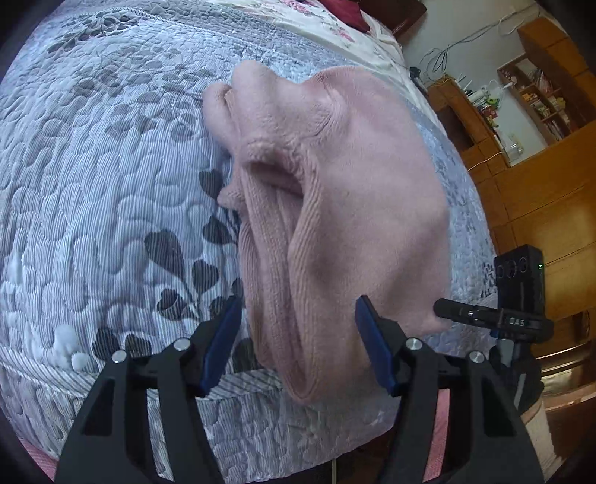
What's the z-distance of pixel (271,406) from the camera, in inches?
5.3 in.

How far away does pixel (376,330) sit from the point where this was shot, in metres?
0.089 m.

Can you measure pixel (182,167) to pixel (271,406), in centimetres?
18.4 cm.

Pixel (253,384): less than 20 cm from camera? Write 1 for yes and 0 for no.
1

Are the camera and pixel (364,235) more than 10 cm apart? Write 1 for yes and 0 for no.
1

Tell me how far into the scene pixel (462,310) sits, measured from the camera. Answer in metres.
0.178 m.

